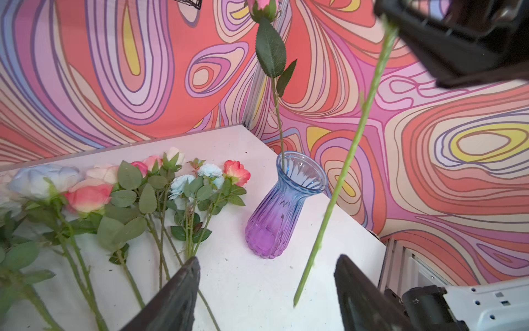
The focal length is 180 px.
**Question:** The stem located at <392, 30> — how much sideways and how much up or down to line up, in centimetres? Tell me briefly.
**Answer:** Just 9.3 cm to the right and 10.8 cm up.

**Question:** distance from fingertips to the vase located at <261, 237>, in centimetres? Tell me briefly.
**Answer:** Around 31.5 cm to the vase.

**Question:** Distance from the jaw tips to the stem located at <392, 30> along the approach axis, in centimetres? Tell me briefly.
**Answer:** 9.6 cm in the pointing direction.

